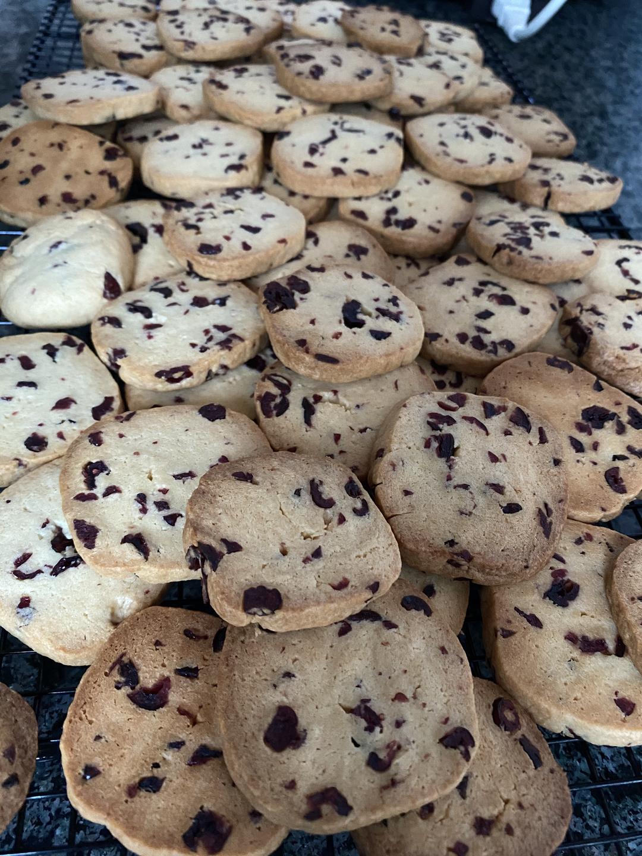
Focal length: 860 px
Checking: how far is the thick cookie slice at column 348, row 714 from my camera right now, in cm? 18.6 centimeters
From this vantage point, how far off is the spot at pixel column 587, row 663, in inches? 8.2 inches
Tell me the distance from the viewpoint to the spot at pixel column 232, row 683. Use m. 0.187 meters
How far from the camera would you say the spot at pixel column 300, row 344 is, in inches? 9.4 inches
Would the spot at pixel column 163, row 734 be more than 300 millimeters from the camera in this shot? No
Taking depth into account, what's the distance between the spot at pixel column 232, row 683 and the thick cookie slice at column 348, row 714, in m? 0.026 meters
